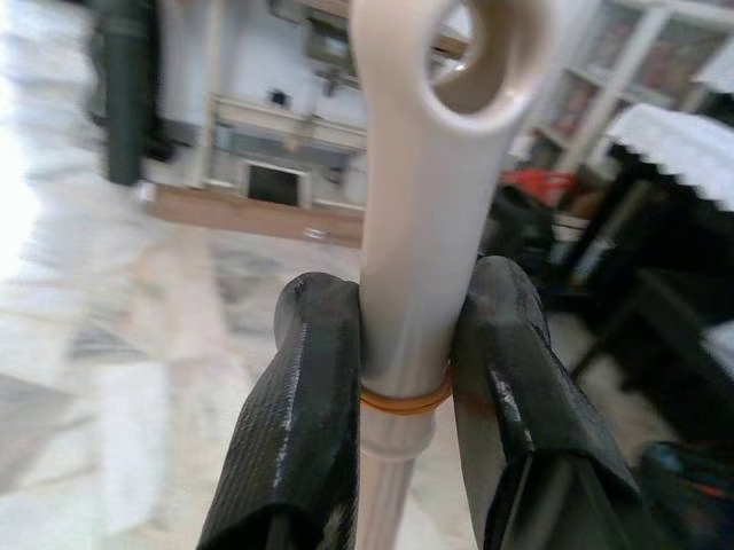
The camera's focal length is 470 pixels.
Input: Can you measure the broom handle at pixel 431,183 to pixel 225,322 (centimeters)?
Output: ~118.2 centimeters
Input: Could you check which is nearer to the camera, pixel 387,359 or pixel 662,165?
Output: pixel 387,359
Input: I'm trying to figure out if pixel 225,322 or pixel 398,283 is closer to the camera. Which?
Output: pixel 398,283
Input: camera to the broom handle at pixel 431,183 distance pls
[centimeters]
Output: ~7.0 centimeters
